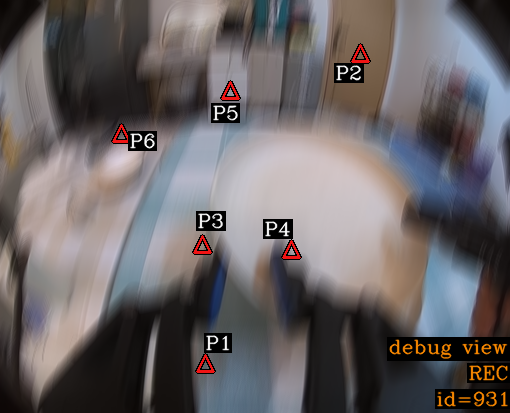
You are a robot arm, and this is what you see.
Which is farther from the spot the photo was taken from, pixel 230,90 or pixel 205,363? pixel 230,90
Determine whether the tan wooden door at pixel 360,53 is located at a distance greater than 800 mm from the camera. Yes.
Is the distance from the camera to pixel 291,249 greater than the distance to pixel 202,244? No.
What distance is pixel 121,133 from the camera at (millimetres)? 1909
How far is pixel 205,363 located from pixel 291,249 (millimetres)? 174
